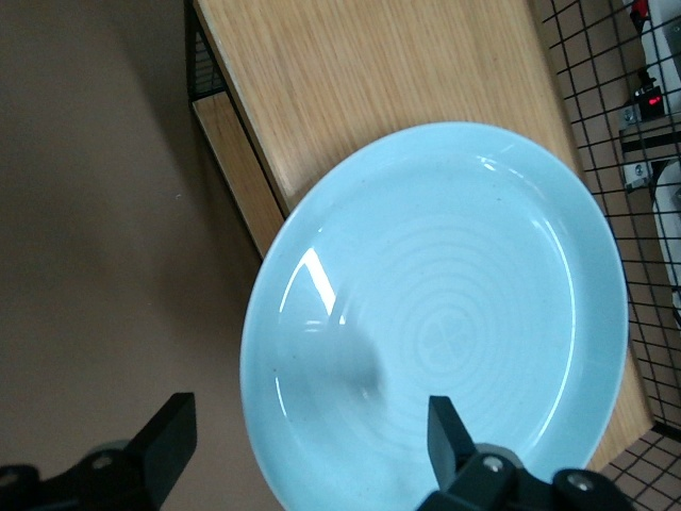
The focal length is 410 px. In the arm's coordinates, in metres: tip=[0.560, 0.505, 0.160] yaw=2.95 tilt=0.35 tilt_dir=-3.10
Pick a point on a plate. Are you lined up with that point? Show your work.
Plate: pixel (448, 265)
Going straight down, the gripper lands at: (315, 405)
Offset right in the picture ≈ 0.062 m
Offset up in the picture ≈ 0.055 m
Picture right, in the arm's axes = (cos(yaw), sin(yaw)) = (cos(2.95), sin(2.95)) = (-0.982, 0.190)
Picture up, in the arm's axes = (-sin(yaw), cos(yaw)) = (-0.190, -0.982)
Move = offset right × picture right + offset up × picture up = 0.062 × (-0.982, 0.190) + 0.055 × (-0.190, -0.982) = (-0.071, -0.042) m
Target = tip + move = (0.560, 0.505) + (-0.071, -0.042) = (0.489, 0.463) m
Length of the move = √((-0.071)² + (-0.042)²) = 0.082 m
Lined up (within 0.02 m)? 0.082 ≥ 0.02, so no
